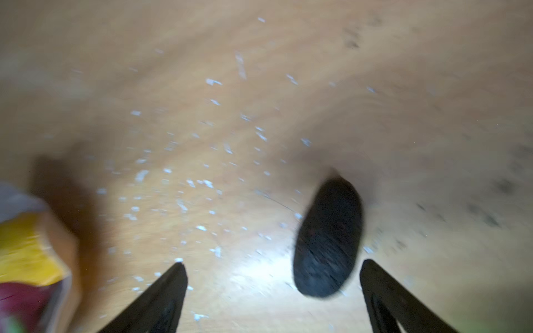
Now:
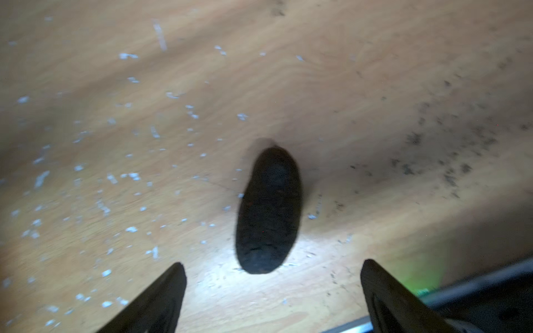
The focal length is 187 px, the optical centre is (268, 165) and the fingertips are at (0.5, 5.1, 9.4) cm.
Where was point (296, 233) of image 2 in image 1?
[353, 266]
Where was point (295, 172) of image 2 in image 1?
[357, 207]
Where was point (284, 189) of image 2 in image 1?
[346, 222]
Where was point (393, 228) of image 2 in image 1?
[465, 281]
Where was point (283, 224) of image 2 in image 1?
[342, 258]
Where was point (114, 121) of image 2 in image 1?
[197, 135]
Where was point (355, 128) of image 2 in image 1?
[428, 165]
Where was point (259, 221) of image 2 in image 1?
[319, 250]
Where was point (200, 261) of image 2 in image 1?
[254, 268]
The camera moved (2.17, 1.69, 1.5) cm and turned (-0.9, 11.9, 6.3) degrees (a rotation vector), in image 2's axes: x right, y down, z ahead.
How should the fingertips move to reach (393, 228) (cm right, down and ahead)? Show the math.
Match in image 1: (465, 281)
Lens distortion: small, but non-square pixels can throw off triangulation
Depth by eye ≈ 17.3 cm
Right of the camera ≈ 11.6 cm
Down from the camera ≈ 5.4 cm
Offset = (right, down, depth) - fingertips = (11.6, 5.4, 17.3) - (0.5, 5.1, 9.4) = (11.1, 0.3, 7.9) cm
Would closing now pinch that exact spot? no
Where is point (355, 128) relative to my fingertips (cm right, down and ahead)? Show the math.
Match in image 1: (428, 165)
Lens distortion: small, but non-square pixels can throw off triangulation
Depth by eye ≈ 17.5 cm
Right of the camera ≈ 8.2 cm
Down from the camera ≈ -3.2 cm
Offset = (right, down, depth) - fingertips = (8.2, -3.2, 17.5) - (0.5, 5.1, 9.4) = (7.7, -8.3, 8.1) cm
Would closing now pinch that exact spot? no
